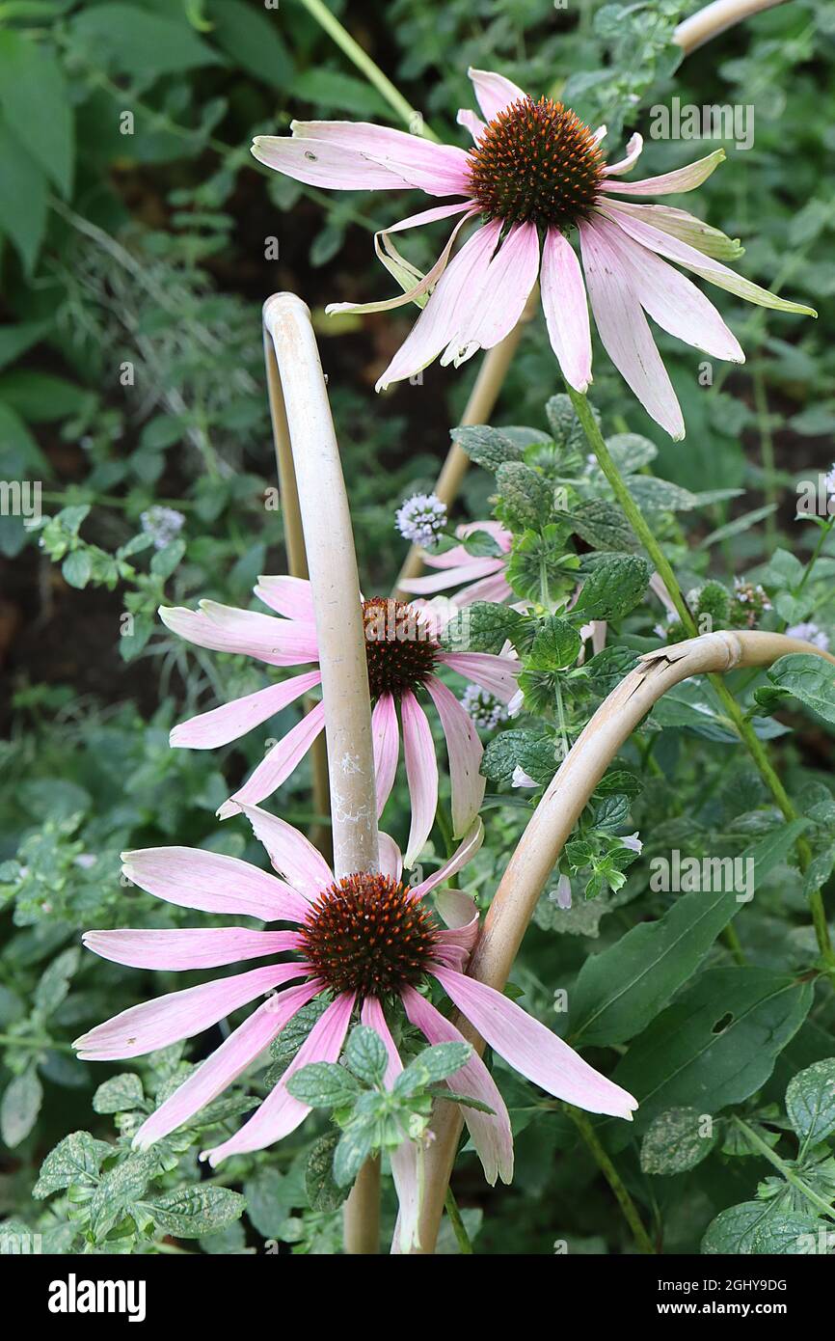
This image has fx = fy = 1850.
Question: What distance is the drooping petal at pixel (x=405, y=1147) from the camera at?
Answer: 0.316 m.

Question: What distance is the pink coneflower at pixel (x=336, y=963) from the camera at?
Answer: 0.330 m.

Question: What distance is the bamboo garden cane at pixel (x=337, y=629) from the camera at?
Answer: 0.332 m.

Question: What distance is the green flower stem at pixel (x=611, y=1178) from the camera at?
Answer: 0.396 m.

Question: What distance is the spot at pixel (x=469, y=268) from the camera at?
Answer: 0.362 m.

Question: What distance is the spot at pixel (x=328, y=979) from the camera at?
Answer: 0.333 m.

